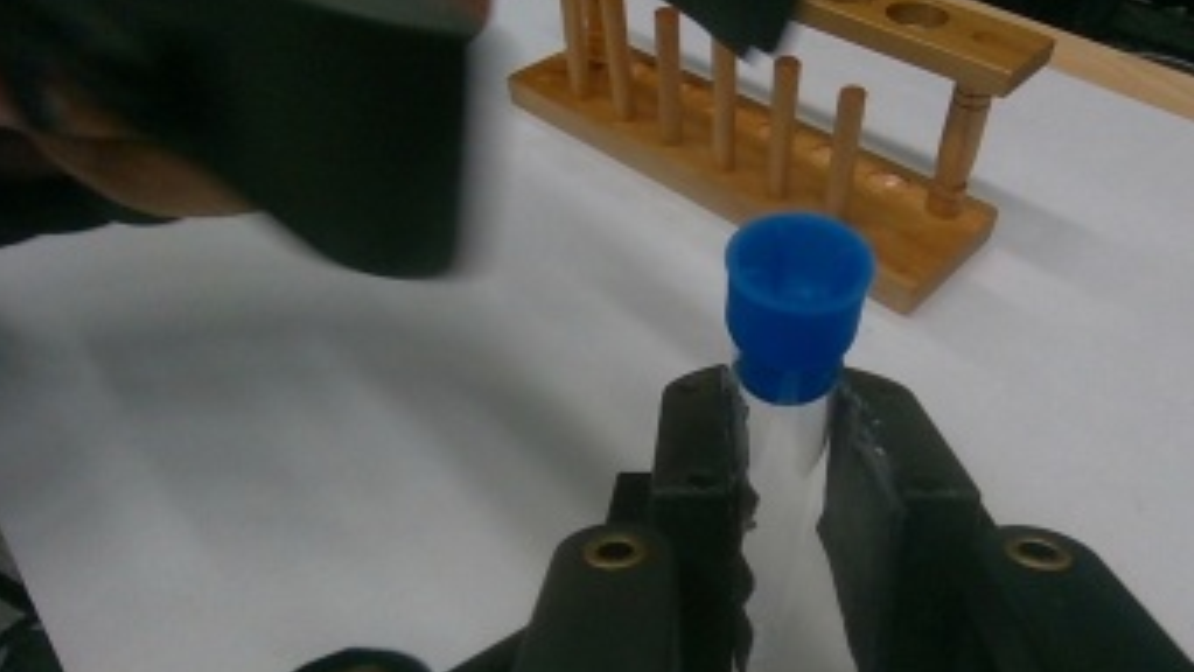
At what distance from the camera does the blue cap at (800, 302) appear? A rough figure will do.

7 centimetres.

